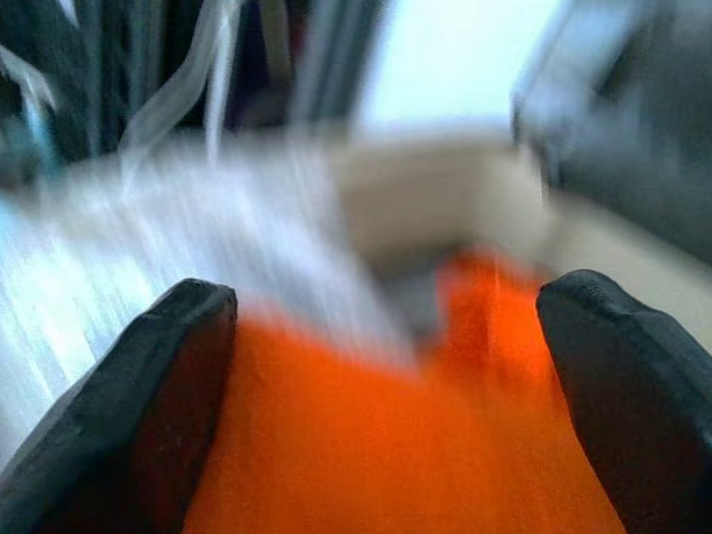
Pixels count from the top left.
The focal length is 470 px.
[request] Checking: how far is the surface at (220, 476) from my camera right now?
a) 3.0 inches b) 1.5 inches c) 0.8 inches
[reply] a)
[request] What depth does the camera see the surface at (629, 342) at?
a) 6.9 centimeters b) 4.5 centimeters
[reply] a)
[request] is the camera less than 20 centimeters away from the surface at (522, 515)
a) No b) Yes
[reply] b)
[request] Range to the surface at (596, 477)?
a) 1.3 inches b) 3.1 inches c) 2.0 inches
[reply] b)
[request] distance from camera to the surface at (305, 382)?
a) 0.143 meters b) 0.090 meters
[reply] b)
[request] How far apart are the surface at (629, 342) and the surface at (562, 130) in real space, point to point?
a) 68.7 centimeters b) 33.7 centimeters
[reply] b)
